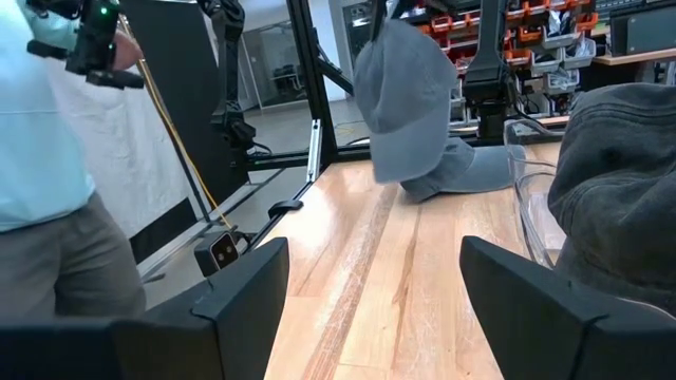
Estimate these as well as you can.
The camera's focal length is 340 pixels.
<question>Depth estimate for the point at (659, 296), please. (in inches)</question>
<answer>Roughly 7.1 in.</answer>
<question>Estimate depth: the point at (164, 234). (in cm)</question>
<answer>Close to 269.1 cm.</answer>
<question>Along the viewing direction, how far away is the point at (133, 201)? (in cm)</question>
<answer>About 237.8 cm.</answer>
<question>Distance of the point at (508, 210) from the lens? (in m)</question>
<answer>It's 0.466 m away.</answer>
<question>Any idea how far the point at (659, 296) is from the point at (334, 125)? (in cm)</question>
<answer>They're about 75.2 cm apart.</answer>
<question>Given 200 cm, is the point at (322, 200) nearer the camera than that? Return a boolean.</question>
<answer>true</answer>
